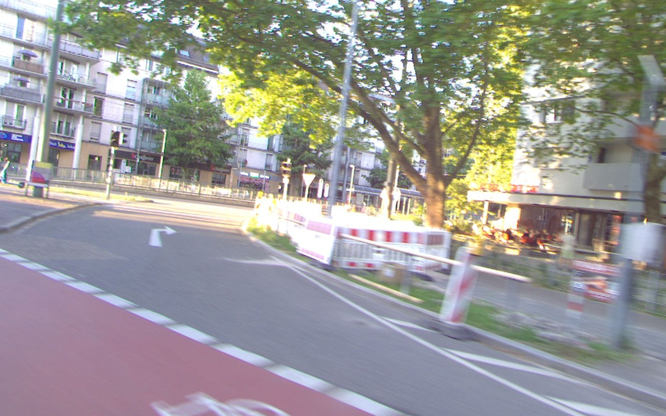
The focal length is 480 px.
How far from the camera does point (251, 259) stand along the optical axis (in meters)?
11.4

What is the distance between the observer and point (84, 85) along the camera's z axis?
5332 centimetres

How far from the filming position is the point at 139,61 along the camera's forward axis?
713 inches

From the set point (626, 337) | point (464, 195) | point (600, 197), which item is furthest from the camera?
point (464, 195)

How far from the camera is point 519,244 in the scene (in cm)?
2427

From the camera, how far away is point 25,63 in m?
50.4

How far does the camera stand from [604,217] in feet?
81.6

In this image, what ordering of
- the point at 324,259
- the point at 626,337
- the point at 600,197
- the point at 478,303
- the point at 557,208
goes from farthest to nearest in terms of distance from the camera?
the point at 557,208 > the point at 600,197 > the point at 324,259 > the point at 478,303 > the point at 626,337

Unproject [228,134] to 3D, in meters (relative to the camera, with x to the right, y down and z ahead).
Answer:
(-13.92, -9.48, 65.70)

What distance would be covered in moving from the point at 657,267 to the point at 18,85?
58.6 m

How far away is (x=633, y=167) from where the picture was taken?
76.7 ft

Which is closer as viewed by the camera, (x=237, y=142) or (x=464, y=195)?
(x=464, y=195)

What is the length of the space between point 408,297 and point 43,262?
579cm

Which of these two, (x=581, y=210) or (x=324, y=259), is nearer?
(x=324, y=259)

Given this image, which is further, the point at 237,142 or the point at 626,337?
the point at 237,142

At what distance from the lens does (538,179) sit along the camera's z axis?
28.7 meters

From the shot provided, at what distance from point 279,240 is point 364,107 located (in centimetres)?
1101

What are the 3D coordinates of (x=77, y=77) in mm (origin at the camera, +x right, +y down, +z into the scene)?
(-27903, -13767, 55262)

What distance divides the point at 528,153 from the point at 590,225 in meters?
5.63

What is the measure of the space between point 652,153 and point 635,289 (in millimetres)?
1832

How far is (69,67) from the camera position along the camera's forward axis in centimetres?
5432

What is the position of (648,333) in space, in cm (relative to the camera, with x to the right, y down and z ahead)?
(534, 205, 760)

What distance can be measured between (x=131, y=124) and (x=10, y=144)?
41.8 feet
